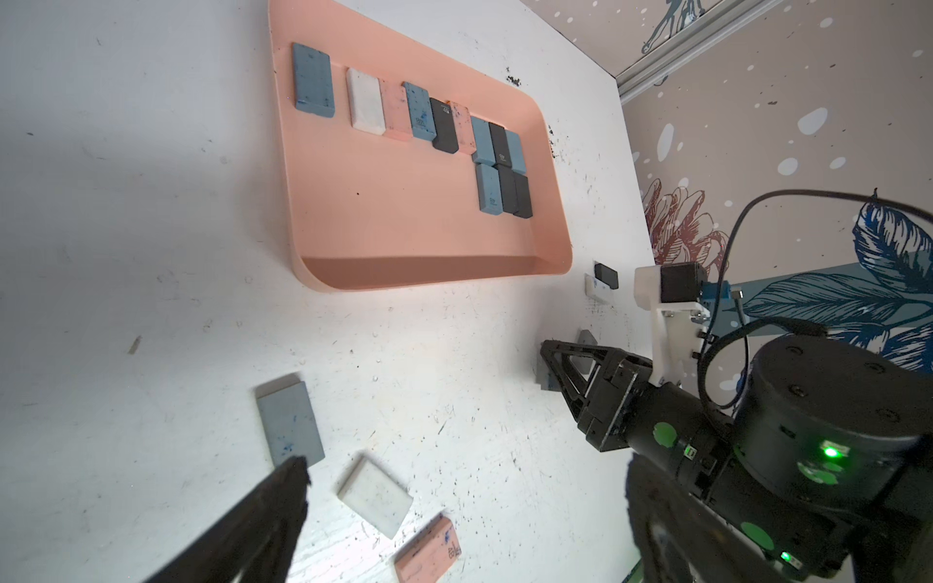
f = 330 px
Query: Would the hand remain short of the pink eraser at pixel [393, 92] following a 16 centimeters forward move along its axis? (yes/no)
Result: Yes.
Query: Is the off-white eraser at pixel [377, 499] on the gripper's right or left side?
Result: That's left.
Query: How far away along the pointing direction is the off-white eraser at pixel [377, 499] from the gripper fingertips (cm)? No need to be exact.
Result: 7 centimeters.
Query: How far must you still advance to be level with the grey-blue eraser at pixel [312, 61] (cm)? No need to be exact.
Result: 21 centimeters forward.
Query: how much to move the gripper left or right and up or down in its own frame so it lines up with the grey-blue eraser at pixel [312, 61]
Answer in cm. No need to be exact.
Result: To line the gripper up with the grey-blue eraser at pixel [312, 61] in its own frame, it should move 11 centimeters to the left and 12 centimeters up.
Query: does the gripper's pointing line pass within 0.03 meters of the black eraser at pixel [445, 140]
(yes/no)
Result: No.
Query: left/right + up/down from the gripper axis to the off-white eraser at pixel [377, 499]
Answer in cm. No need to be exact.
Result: Move 6 centimeters to the left and 12 centimeters down.
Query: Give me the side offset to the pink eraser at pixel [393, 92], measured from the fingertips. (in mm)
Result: Looks like 59 millimeters to the left.
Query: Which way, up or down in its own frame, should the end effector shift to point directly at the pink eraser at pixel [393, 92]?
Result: For pointing at the pink eraser at pixel [393, 92], the required vertical shift in the tool frame is up.
